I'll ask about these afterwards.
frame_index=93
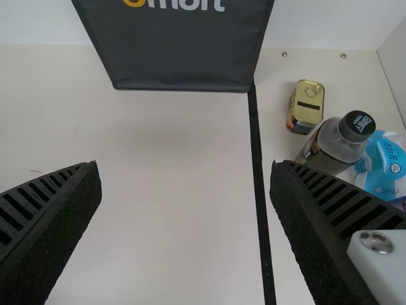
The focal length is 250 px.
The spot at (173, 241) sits 16.2 in from the camera.
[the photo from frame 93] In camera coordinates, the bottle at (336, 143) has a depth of 13.5 in.
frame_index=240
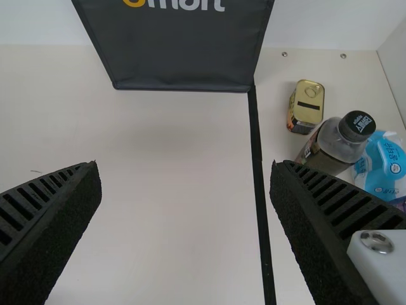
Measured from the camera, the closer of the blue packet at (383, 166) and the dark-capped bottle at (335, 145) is the dark-capped bottle.
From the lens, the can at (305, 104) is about 18.8 in away.
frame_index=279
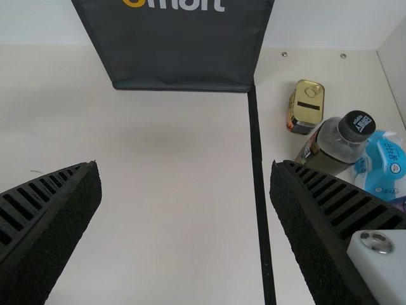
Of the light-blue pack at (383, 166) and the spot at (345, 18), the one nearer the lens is the light-blue pack at (383, 166).
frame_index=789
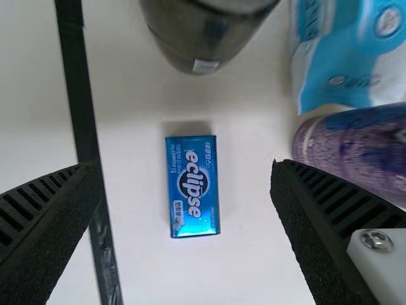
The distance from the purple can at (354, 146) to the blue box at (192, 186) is 4.3 in.
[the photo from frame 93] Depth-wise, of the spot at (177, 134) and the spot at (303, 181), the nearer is the spot at (303, 181).
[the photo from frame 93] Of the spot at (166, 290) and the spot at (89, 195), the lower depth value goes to the spot at (89, 195).
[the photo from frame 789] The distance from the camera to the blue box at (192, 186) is 7.3 in.
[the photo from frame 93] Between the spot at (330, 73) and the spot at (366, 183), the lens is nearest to the spot at (366, 183).
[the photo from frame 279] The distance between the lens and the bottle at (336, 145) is 13.5 in.
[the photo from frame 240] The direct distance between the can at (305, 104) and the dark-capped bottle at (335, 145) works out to 6.1 in.
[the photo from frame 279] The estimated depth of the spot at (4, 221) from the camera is 2.8 in.
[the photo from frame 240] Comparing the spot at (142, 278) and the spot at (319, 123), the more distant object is the spot at (319, 123).
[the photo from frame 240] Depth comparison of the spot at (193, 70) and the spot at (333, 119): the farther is the spot at (193, 70).
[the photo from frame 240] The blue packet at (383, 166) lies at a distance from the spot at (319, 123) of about 4.9 in.
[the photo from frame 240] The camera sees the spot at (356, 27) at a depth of 21.7 in.
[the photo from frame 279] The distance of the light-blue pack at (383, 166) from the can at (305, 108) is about 6.4 in.
